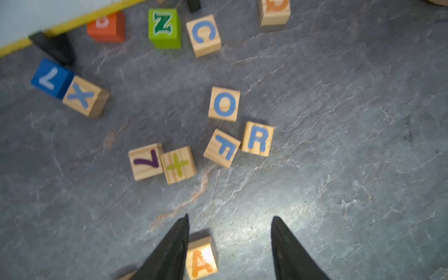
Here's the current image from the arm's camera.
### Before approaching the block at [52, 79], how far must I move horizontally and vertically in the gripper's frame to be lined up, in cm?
Left: 17.6 centimeters; up: 6.6 centimeters.

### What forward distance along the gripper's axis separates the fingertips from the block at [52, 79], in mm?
105 millimeters.

